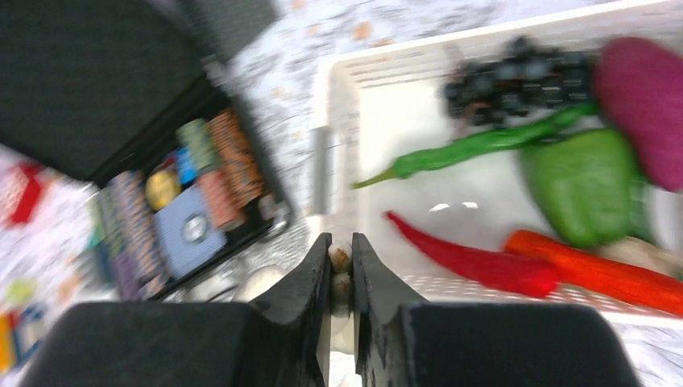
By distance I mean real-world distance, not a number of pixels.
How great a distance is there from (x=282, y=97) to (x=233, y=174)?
116mm

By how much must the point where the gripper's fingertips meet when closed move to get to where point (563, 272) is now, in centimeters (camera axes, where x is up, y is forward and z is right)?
(-3.5, 9.7, 15.7)

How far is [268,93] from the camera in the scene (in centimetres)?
44.8

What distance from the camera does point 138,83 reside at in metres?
0.435

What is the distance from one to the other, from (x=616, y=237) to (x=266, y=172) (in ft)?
1.074

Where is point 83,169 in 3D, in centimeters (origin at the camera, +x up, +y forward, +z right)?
(4.1, 51.1, -38.7)

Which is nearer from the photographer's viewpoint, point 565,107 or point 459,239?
point 565,107

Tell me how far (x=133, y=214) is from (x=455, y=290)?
1.400 feet

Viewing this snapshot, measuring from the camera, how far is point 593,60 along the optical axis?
265 millimetres

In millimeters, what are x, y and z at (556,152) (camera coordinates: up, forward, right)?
(32, 250, 153)

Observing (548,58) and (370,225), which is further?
(370,225)

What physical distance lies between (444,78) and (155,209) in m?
0.411

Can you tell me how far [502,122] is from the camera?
0.305m

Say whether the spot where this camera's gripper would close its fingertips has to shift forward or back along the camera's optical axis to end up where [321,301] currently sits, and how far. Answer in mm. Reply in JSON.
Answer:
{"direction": "back", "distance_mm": 72}

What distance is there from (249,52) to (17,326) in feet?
1.986

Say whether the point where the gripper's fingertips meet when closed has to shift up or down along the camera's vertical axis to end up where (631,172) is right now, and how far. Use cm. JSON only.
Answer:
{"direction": "up", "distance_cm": 3.5}

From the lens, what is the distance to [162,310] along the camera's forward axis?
33 mm

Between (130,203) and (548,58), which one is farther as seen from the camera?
(130,203)

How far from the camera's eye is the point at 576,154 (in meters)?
0.244

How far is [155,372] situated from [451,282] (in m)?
0.312

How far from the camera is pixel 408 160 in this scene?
33.9 cm

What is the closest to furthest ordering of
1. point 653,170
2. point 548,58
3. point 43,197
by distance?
point 653,170, point 548,58, point 43,197

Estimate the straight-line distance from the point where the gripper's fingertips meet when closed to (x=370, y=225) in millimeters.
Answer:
225

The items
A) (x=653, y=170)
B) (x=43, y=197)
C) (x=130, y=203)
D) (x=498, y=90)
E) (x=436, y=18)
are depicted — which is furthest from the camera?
(x=43, y=197)

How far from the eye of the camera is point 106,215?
49.5cm

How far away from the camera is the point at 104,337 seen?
32mm

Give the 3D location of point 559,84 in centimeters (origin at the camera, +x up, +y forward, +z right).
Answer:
(8.4, 25.7, 16.0)
